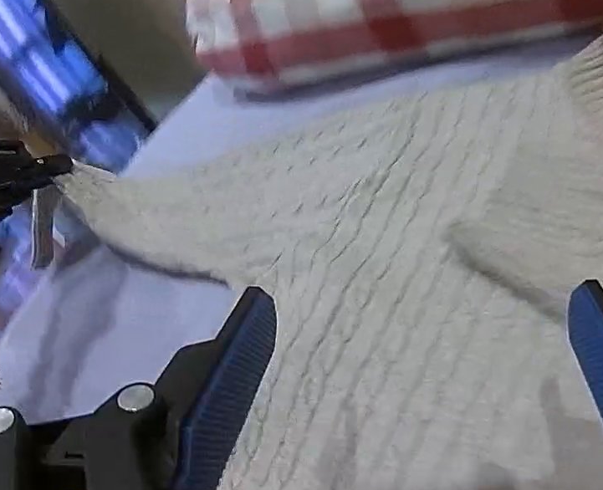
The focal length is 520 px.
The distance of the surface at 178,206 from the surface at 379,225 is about 207 millimeters.
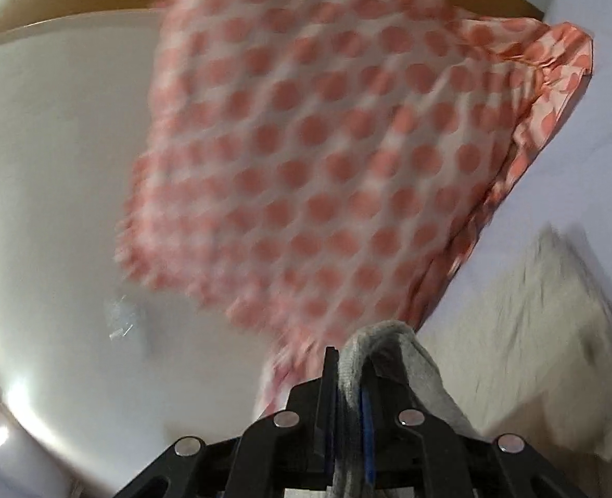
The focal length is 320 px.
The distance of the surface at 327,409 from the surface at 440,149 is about 253 millimeters.
